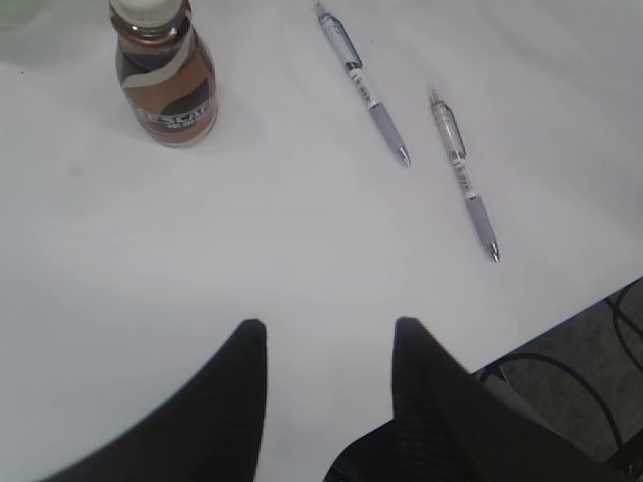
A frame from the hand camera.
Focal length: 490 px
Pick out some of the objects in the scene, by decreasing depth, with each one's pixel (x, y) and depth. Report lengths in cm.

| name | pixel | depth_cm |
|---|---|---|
| gray pen | [443, 115] | 40.8 |
| gray pen | [334, 30] | 40.1 |
| brown glass bottle | [166, 73] | 27.1 |

